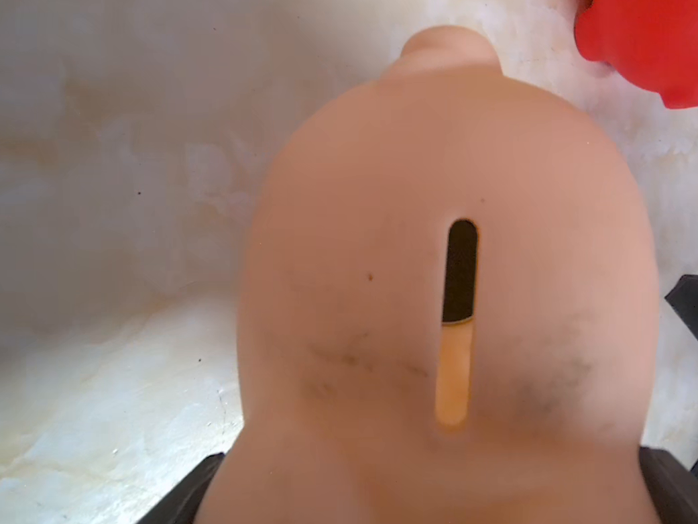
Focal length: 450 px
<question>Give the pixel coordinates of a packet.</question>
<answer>I don't see the packet anywhere in the frame.</answer>
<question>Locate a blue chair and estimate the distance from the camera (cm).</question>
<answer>I can't spot any blue chair.</answer>
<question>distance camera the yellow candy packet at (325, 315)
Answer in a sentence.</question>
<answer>This image doesn't seem to have a yellow candy packet in it.</answer>
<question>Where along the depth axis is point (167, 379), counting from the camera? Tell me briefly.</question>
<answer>About 15.4 cm.</answer>
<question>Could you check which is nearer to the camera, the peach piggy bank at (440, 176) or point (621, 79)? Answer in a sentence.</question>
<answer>It looks like the peach piggy bank at (440, 176) is nearer.</answer>
